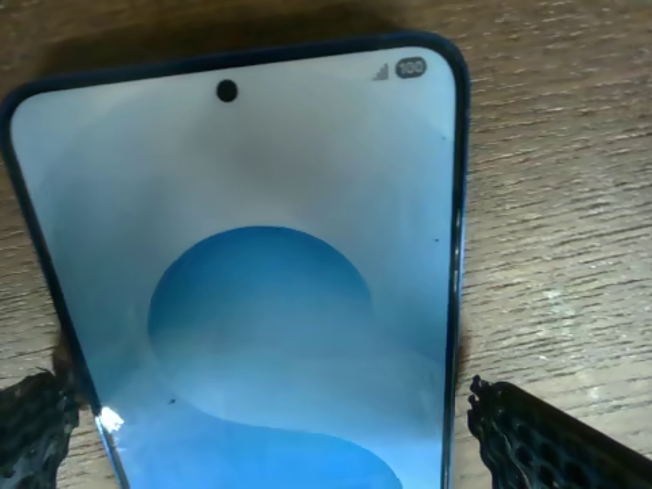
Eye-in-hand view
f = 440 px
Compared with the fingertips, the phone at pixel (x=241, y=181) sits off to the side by 0.006 m to the left.
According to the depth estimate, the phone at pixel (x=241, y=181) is 0.075 m from the camera.
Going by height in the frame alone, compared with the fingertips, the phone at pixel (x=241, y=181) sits higher.
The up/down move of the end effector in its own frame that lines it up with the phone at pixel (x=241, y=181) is 0.049 m up.
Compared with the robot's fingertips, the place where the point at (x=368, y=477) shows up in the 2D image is lower.
